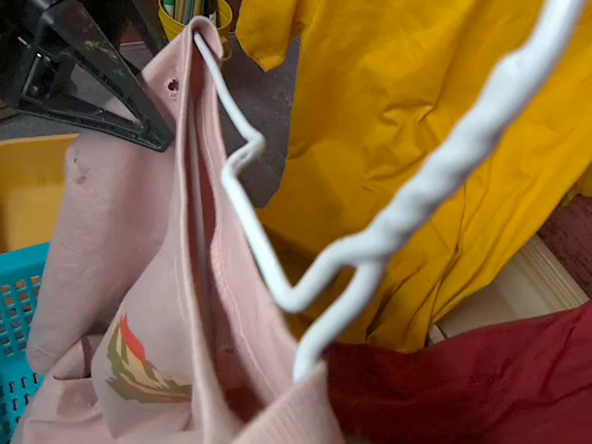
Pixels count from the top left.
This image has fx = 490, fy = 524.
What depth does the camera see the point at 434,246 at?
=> 55.1 cm.
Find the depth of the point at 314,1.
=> 47.7 cm.
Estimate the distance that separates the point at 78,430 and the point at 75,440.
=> 0.7 cm.
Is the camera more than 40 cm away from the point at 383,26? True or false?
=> True.
